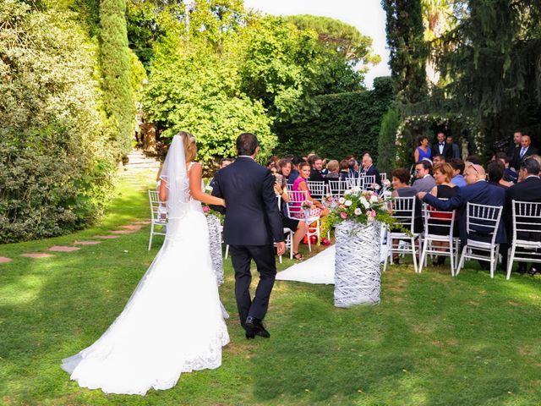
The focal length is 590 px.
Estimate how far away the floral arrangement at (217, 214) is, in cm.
755.1
